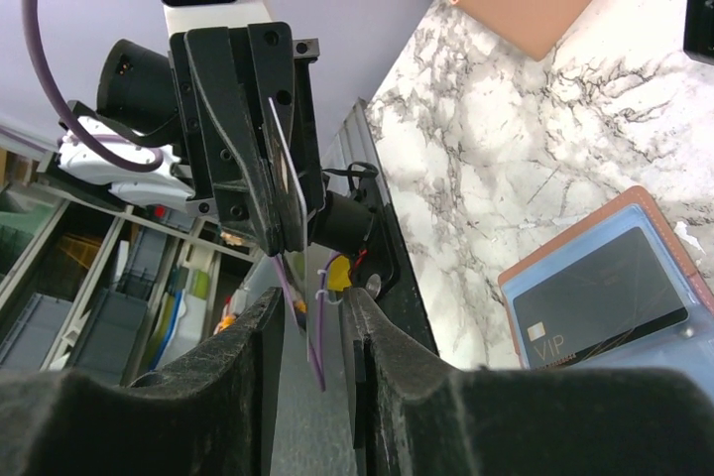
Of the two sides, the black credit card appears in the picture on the right.
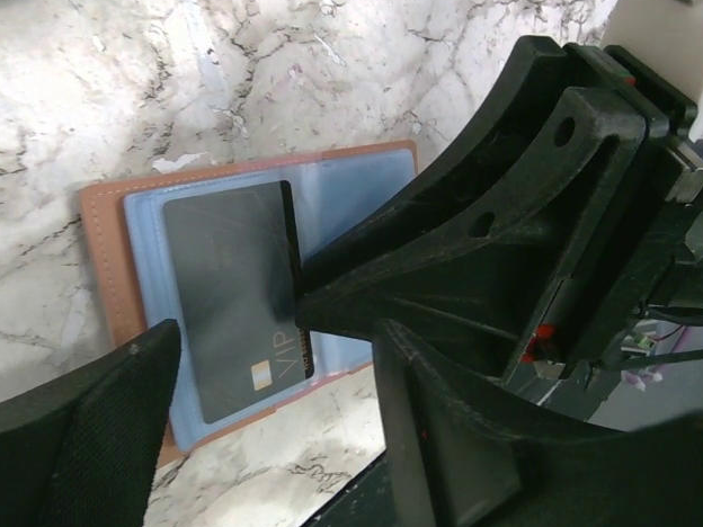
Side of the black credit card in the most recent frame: left.
